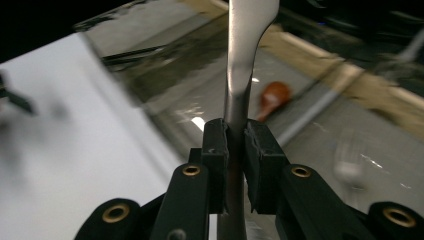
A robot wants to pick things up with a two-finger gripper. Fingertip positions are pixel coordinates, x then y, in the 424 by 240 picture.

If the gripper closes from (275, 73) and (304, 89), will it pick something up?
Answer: No

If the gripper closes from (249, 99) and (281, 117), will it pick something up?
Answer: No

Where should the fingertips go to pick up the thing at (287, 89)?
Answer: [[259, 86], [291, 107]]

